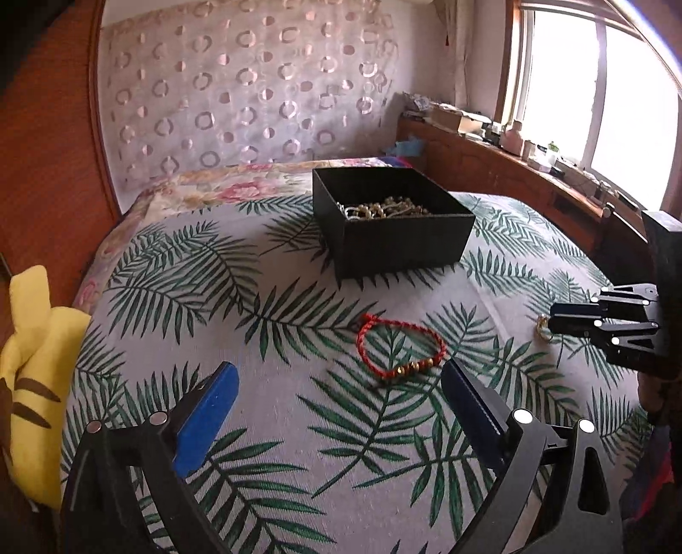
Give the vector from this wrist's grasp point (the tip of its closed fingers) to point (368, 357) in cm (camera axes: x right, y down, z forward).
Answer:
(1.9, 0.9, 3.6)

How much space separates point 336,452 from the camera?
12.2 centimetres

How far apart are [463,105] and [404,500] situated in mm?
2376

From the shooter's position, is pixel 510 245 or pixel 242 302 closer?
pixel 242 302

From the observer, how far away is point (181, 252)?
240 millimetres

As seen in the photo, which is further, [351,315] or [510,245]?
[510,245]

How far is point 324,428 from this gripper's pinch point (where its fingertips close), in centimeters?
4.3

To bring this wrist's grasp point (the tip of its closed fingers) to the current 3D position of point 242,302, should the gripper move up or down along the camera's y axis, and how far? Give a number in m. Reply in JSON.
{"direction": "up", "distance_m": 0.025}

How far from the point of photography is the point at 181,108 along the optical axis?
127.6 centimetres

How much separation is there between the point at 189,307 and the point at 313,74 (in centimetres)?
205.7

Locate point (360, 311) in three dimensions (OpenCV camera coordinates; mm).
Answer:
(15, 16, 197)

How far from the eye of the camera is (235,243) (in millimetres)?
254

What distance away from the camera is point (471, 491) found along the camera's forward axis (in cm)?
10.1

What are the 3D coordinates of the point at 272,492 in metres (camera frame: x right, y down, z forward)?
(-0.035, 0.104, 0.102)

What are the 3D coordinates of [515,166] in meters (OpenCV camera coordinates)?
(0.967, -0.682, 1.095)

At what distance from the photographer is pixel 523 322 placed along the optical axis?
19.5cm

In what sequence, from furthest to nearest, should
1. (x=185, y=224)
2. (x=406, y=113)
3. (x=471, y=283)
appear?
(x=406, y=113) → (x=185, y=224) → (x=471, y=283)

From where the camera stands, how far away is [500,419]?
0.214 ft

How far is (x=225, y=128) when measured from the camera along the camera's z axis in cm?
152.9

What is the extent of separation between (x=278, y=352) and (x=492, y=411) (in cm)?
13.3

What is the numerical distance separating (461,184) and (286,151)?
1338 mm

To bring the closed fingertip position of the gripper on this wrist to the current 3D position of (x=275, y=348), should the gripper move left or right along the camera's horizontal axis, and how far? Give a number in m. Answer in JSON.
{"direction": "left", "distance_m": 0.043}

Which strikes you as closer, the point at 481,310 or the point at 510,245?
the point at 481,310

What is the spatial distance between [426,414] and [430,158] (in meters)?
2.01

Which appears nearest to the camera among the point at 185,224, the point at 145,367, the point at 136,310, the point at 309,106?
the point at 145,367

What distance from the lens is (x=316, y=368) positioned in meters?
0.16

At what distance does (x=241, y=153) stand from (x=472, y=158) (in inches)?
65.25
